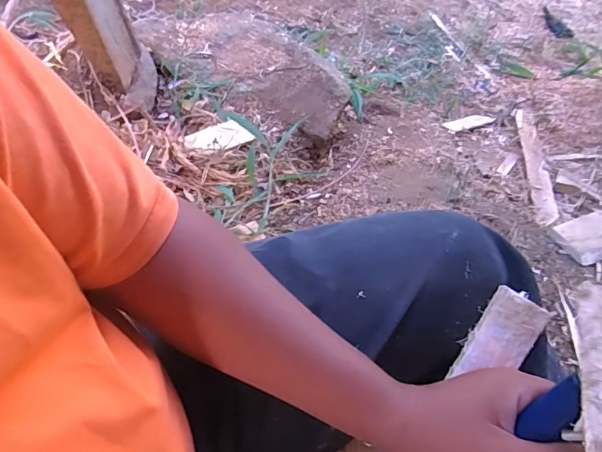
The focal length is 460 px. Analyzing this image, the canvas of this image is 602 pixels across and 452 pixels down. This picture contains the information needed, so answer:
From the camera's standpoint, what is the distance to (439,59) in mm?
1387

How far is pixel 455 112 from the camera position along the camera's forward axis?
1284mm

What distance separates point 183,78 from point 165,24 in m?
0.135

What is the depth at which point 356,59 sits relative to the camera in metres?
1.296

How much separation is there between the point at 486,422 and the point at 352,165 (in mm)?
665

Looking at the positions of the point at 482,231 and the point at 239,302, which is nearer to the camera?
the point at 239,302

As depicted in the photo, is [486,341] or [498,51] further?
[498,51]

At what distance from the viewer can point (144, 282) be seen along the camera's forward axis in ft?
0.994

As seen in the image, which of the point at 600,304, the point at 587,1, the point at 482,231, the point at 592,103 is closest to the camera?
the point at 600,304

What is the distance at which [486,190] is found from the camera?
100.2cm

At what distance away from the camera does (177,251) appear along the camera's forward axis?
1.008ft

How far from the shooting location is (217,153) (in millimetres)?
788

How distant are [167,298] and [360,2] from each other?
148.6 centimetres

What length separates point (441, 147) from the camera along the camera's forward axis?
1.096 metres

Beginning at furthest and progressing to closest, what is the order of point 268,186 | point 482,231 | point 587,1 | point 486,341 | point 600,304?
point 587,1 > point 268,186 > point 482,231 > point 486,341 > point 600,304

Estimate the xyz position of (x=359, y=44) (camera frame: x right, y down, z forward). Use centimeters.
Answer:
(16.9, -51.9, 132.4)

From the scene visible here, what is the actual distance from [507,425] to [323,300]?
161 mm

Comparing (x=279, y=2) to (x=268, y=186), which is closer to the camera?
(x=268, y=186)

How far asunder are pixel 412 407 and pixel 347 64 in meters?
1.102

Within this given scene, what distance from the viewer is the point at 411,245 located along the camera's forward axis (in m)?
0.408

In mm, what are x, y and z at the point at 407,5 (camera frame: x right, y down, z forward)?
(372, -769, 1613)

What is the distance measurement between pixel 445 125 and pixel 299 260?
3.044 feet

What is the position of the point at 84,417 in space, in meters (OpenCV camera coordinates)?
(-0.113, 0.100, 0.241)
